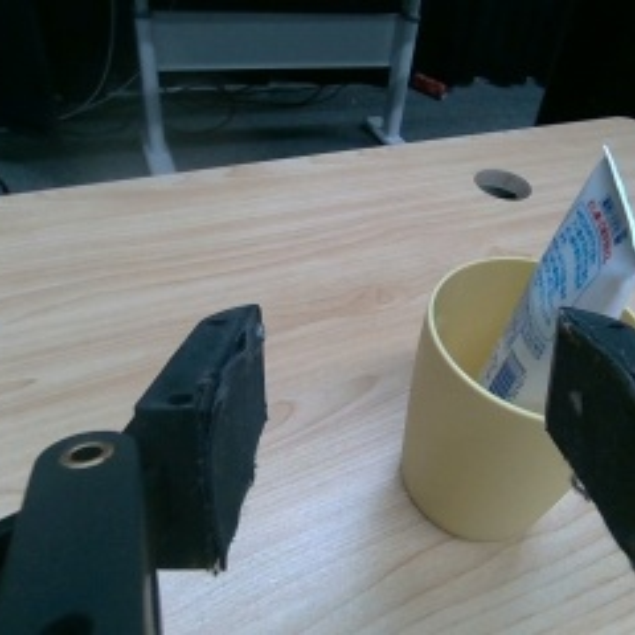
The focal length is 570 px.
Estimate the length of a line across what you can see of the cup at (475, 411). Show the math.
Actual size ≈ 11.8 cm
Opposite edges: (452, 270), (497, 539)
Size in pixels = sqrt((497 - 452)^2 + (539 - 270)^2) = 273 px
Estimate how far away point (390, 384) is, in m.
0.314
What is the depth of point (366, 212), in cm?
43.1
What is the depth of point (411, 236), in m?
0.416
